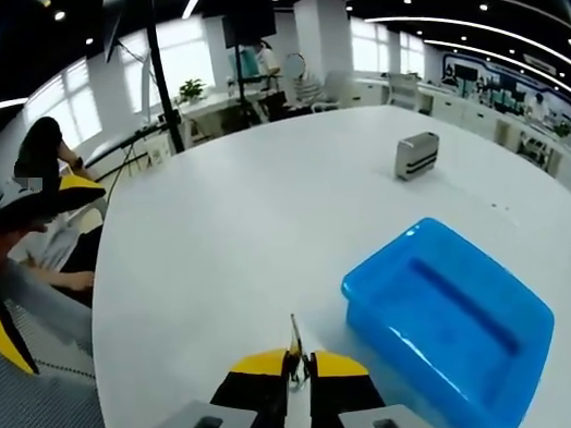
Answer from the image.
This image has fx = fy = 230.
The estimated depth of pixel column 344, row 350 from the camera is 15.2 cm.
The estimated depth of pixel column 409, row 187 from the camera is 32.9 cm.
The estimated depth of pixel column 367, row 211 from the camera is 28.9 cm.
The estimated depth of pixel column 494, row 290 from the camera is 13.0 cm.
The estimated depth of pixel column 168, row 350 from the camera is 16.2 cm.
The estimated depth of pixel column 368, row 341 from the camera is 14.7 cm.
